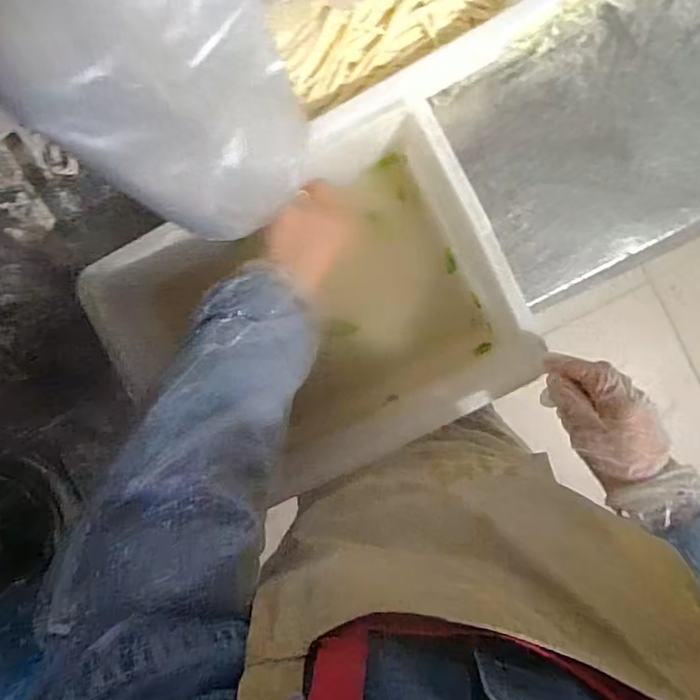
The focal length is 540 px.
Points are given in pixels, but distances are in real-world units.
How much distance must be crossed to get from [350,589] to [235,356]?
0.541 feet

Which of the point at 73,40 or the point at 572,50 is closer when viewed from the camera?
the point at 73,40

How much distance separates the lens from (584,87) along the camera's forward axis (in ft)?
1.760

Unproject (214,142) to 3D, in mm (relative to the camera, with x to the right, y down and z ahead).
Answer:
(-83, -126, 329)

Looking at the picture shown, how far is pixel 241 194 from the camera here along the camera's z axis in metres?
0.372

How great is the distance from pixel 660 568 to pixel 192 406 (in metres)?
0.284

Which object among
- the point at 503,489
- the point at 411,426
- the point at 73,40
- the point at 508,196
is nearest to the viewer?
the point at 73,40

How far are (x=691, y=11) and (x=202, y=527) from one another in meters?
0.627

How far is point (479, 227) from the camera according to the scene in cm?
46.5

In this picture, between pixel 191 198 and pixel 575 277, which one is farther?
pixel 575 277

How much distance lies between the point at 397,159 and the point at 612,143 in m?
0.217

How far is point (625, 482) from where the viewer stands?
39.0 centimetres

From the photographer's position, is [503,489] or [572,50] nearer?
[503,489]

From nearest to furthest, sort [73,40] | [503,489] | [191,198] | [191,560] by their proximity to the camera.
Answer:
[73,40] < [191,560] < [191,198] < [503,489]

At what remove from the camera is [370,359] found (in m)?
0.565

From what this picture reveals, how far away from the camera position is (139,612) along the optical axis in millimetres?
243

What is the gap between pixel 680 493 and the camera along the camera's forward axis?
14.78 inches

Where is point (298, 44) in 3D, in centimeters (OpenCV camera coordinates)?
(-4.1, -24.0, 42.4)

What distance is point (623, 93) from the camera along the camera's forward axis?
0.533 meters

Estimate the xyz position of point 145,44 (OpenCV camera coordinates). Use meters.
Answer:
(-0.096, -0.143, 0.252)

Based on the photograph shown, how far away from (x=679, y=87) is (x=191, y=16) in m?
0.485

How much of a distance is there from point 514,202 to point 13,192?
53.7 centimetres

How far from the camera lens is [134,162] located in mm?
296
